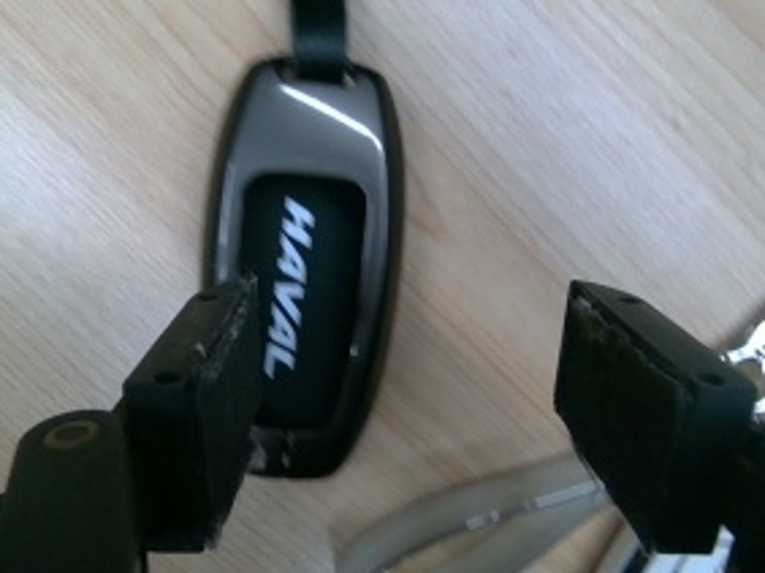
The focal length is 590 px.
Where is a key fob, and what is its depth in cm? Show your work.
Location: (305, 221)
Edge pixels: (284, 473), (316, 83)
Apparent size = √((316 - 284)² + (473 - 83)²) = 391 px
Actual size ≈ 8.2 cm
Distance = focal length × actual size / apparent size = 590 × 8.2 / 391 = 12.4 cm
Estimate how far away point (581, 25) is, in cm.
13.1
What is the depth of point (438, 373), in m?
0.141
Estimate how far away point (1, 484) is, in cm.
13.8
